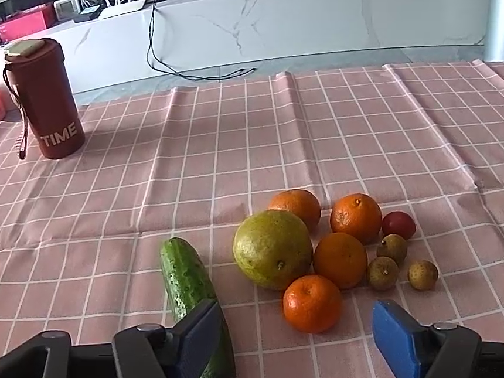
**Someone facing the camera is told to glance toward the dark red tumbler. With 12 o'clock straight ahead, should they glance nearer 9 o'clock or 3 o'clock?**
3 o'clock

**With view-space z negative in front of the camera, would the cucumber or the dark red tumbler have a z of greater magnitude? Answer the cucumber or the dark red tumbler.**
The dark red tumbler

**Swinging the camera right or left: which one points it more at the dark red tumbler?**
Left

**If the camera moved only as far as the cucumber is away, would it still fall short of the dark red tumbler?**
Yes

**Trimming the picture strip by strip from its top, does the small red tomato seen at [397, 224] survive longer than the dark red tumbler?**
Yes

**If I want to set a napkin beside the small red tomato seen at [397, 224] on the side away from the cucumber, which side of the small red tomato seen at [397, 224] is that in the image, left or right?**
Right

